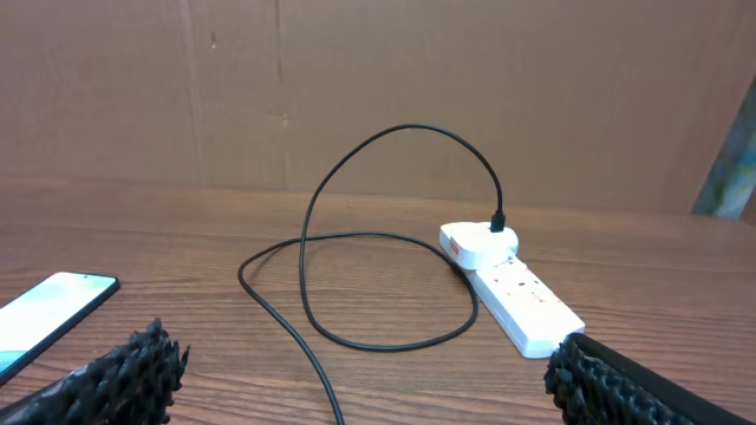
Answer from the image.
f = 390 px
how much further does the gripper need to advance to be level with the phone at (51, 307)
Still 211 mm.
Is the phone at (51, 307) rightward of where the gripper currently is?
No
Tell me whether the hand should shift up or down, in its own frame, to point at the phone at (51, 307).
Move down.
